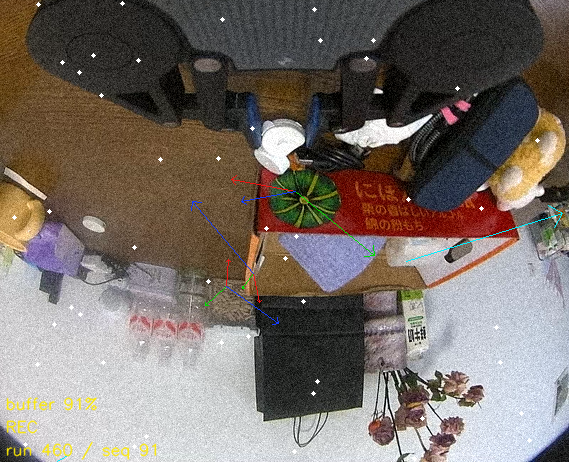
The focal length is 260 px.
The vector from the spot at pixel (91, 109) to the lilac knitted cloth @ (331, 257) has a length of 11.2 inches.
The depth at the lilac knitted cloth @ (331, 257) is 11.5 inches.
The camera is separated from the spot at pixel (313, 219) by 8.1 inches.
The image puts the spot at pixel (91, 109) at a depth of 6.6 inches.
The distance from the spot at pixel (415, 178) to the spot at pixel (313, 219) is 3.6 inches.
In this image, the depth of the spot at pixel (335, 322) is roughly 22.6 inches.
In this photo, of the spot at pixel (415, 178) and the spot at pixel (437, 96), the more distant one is the spot at pixel (415, 178).
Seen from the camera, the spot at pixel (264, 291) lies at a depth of 15.4 inches.
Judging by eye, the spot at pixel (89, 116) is 6.8 inches from the camera.
